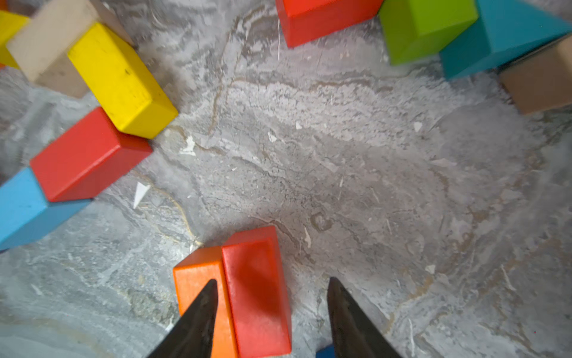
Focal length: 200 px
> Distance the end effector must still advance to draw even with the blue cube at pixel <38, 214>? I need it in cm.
3.9cm.
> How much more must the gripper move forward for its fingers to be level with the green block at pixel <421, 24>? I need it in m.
0.061m.
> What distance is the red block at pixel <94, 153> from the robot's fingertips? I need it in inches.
5.0in.
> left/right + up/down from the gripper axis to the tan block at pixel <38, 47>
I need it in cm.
Left by 14.5cm, up by 9.9cm.
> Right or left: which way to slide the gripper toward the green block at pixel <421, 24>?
Right.
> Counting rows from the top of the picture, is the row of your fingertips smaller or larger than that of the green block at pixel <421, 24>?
Larger.
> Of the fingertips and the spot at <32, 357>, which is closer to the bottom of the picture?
The spot at <32, 357>.
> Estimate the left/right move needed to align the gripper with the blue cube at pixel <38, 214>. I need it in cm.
Left by 15.0cm.
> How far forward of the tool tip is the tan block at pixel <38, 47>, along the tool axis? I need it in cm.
7.7cm.
